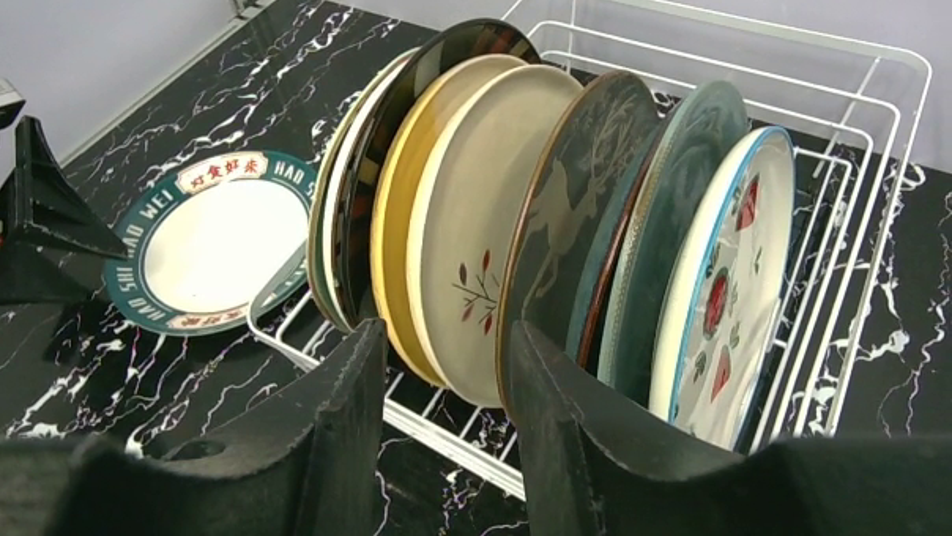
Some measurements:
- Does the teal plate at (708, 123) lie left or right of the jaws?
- right
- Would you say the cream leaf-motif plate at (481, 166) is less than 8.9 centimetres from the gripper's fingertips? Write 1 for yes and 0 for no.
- 0
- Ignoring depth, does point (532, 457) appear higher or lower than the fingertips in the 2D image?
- lower
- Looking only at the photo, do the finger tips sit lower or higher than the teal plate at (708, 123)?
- lower
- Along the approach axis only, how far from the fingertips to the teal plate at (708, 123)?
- 16 centimetres
